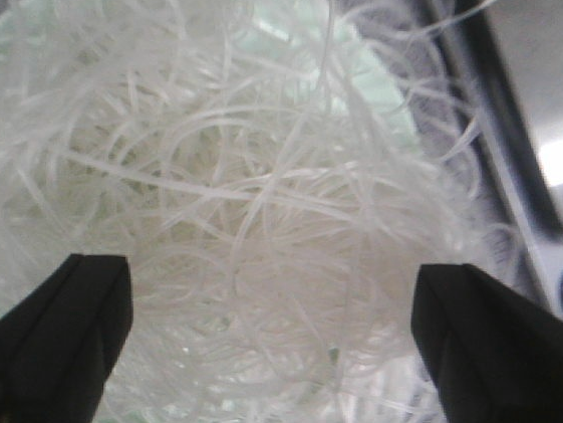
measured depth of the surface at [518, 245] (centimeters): 24
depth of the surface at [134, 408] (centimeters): 19
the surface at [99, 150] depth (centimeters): 19
